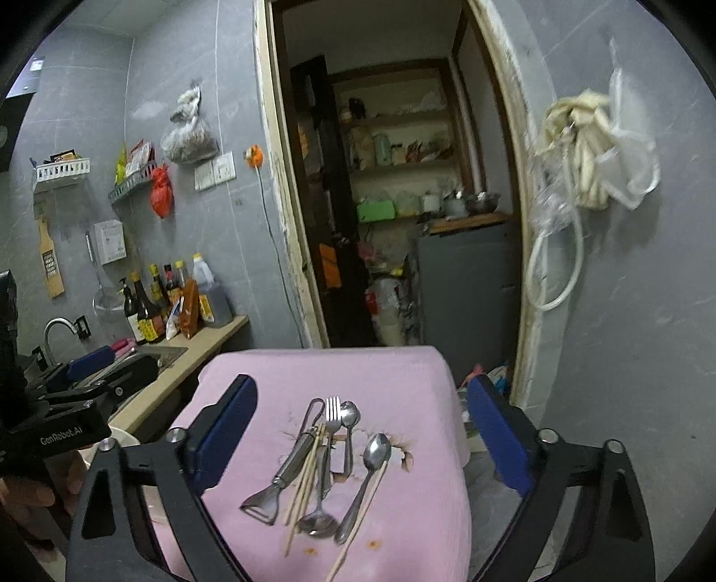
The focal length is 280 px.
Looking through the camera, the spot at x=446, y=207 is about 1315 mm away.
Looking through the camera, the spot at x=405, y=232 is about 2010 mm away.
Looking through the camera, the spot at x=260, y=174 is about 729 mm away.
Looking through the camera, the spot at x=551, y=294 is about 674 mm away.
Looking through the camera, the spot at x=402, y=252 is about 2051 mm away.
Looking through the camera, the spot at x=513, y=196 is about 727 mm away.
